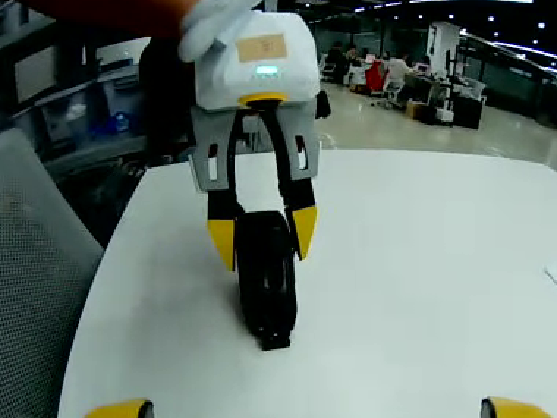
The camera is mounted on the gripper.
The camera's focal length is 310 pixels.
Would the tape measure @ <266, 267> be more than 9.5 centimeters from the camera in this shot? Yes.
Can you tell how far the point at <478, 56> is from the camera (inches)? 177.6
